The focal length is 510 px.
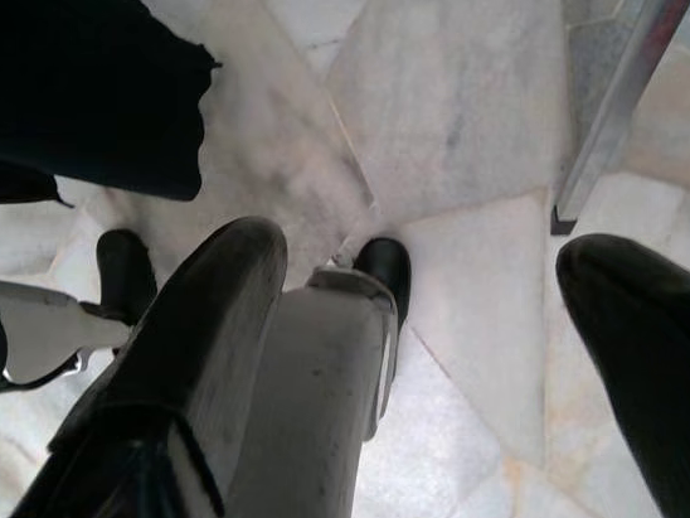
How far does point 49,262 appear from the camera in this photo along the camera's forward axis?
27.91 inches

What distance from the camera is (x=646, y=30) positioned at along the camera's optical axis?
32.0cm

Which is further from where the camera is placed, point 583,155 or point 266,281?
point 583,155

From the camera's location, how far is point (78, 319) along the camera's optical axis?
0.511m

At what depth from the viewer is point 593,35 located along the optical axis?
560mm

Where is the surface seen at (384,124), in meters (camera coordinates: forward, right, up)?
(0.609, 0.048, 0.163)

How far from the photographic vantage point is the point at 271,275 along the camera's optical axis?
9.5 centimetres

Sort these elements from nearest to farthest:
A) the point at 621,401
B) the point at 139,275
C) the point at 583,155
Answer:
the point at 621,401 → the point at 583,155 → the point at 139,275

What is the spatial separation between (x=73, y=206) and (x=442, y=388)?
54.4cm

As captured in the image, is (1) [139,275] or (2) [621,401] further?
(1) [139,275]

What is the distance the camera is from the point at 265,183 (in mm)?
643

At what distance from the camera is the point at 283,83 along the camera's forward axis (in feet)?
2.050

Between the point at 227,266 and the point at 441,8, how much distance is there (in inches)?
23.48

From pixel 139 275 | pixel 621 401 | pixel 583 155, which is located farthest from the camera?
pixel 139 275

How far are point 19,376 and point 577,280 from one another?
0.467 m

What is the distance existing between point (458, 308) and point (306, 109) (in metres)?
0.308

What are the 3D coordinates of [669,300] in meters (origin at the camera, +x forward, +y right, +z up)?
(0.072, 0.047, -0.006)

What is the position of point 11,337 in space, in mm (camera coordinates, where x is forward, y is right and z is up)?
(416, -270, -63)

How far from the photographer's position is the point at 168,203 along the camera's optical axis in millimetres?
666

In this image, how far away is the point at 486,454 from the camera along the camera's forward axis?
63.5 cm

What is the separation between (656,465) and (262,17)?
654mm

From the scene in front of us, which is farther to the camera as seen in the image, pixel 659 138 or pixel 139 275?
pixel 139 275

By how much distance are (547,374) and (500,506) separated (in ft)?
0.598
